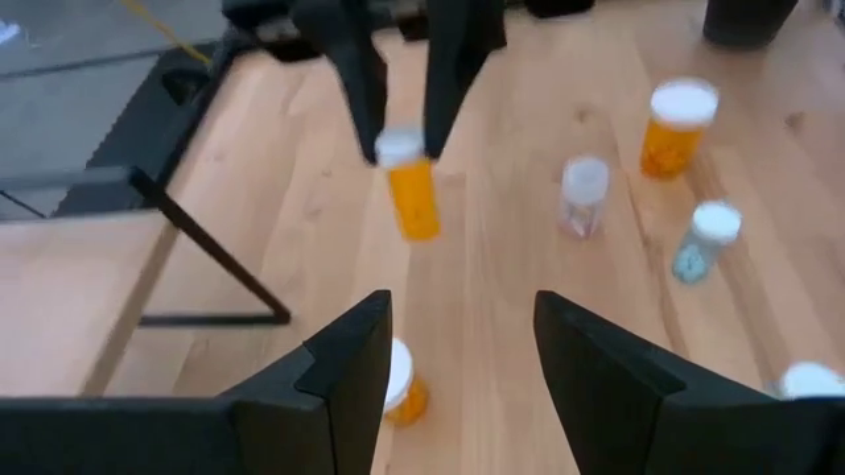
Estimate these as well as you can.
Q1. I'm about to grab the orange medicine bottle at (400, 143). How wide is it, in cm? Tell me briefly.
A1. Just about 2.1 centimeters.

